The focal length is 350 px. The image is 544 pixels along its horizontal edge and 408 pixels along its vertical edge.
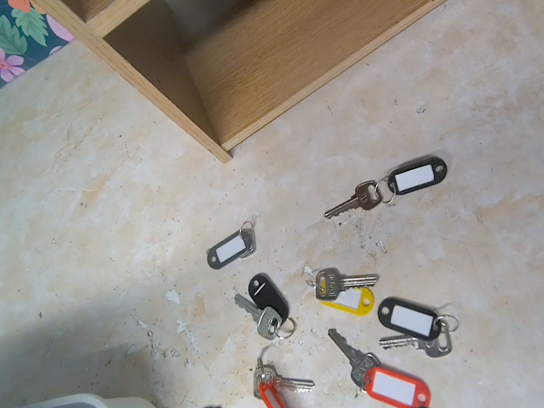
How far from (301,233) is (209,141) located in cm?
12.2

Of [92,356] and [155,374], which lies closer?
[155,374]

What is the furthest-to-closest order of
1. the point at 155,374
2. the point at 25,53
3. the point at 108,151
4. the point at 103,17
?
the point at 25,53 > the point at 108,151 > the point at 155,374 > the point at 103,17

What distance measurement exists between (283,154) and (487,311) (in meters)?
0.218

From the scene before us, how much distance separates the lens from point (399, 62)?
0.329 m

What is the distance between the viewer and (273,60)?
0.373 m

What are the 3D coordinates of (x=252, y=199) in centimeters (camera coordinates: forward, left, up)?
(34.4, 1.7, 0.3)

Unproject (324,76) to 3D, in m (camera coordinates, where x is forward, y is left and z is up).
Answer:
(0.345, -0.053, 0.116)

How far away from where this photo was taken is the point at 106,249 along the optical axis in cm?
39.8

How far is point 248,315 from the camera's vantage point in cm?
30.8

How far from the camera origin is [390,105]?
31.9 cm

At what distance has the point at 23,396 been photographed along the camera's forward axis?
38.1 cm

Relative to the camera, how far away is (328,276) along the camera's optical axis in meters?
0.290

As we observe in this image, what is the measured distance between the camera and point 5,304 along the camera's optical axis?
1.427 ft

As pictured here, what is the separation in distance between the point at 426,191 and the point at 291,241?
4.87 inches

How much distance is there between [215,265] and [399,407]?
0.644 feet

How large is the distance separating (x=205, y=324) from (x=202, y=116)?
19.0 centimetres

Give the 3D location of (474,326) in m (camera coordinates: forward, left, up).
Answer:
(0.237, -0.150, -0.084)

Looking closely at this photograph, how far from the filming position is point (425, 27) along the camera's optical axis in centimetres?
33.0

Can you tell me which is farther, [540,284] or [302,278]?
[302,278]

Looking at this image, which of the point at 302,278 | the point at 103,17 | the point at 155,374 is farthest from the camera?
the point at 155,374

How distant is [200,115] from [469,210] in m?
0.257

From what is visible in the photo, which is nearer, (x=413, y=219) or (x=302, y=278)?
(x=413, y=219)
